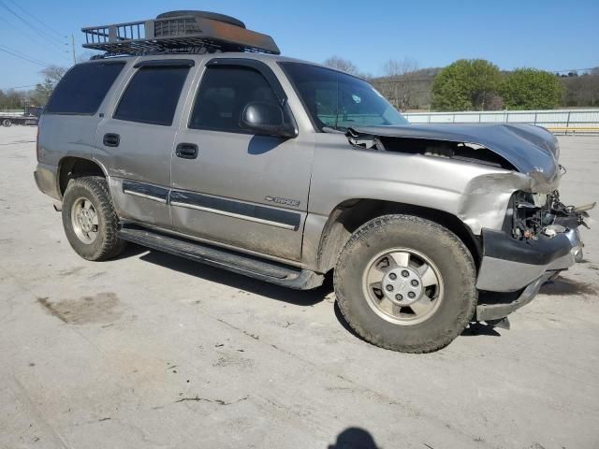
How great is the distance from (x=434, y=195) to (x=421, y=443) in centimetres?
138

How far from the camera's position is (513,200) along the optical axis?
2799mm

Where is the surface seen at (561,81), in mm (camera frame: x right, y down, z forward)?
(34742, -18956, 62562)

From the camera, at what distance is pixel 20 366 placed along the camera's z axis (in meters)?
2.94

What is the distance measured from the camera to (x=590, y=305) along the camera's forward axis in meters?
3.94

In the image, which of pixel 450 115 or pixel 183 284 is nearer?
pixel 183 284

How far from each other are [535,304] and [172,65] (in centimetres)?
379

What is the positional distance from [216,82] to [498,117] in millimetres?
38061

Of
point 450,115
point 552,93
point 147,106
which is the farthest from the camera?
point 552,93

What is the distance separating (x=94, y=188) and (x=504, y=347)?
13.0ft

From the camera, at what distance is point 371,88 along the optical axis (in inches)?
187

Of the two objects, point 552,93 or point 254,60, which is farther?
point 552,93

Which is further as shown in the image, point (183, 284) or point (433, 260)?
point (183, 284)

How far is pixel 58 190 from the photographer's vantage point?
5195mm

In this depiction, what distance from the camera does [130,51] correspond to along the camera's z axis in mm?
4883

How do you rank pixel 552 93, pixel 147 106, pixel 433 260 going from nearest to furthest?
pixel 433 260 → pixel 147 106 → pixel 552 93

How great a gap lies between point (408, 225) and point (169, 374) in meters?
1.75

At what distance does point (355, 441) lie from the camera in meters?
2.34

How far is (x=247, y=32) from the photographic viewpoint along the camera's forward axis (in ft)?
14.7

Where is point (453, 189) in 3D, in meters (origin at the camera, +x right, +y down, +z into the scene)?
(0.91, -0.21, 2.79)

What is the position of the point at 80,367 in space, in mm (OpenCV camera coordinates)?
(-1366, 892, 2945)

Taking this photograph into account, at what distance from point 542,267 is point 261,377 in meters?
1.81

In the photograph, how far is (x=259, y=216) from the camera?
354cm
